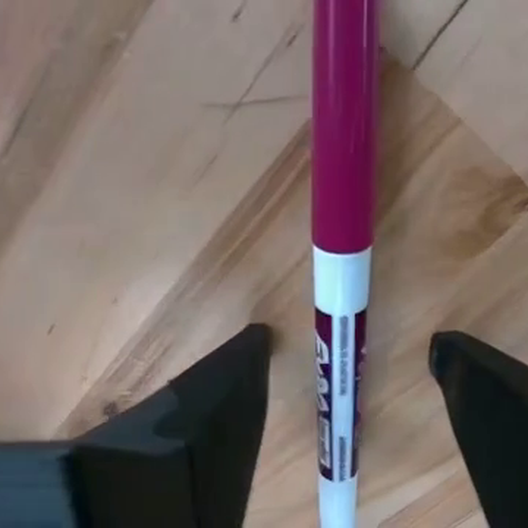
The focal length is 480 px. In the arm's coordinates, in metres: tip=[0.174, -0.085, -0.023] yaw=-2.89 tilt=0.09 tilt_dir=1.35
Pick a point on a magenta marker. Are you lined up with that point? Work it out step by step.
Magenta marker: pixel (345, 176)
Going straight down, the gripper lands at: (367, 350)
Offset right in the picture ≈ -0.005 m
Offset up in the picture ≈ 0.048 m
Picture right, in the arm's axes = (cos(yaw), sin(yaw)) = (cos(-2.89), sin(-2.89)) = (-0.969, -0.249)
Picture up, in the arm's axes = (-sin(yaw), cos(yaw)) = (0.249, -0.969)
Move = offset right * picture right + offset up * picture up = -0.005 * (-0.969, -0.249) + 0.048 * (0.249, -0.969) = (0.017, -0.045) m
Target = tip + move = (0.174, -0.085) + (0.017, -0.045) = (0.191, -0.130) m
Distance to move = sqrt(0.017^2 + (-0.045)^2) = 0.048 m
Lined up (within 0.02 m)? 0.048 >= 0.02, so no
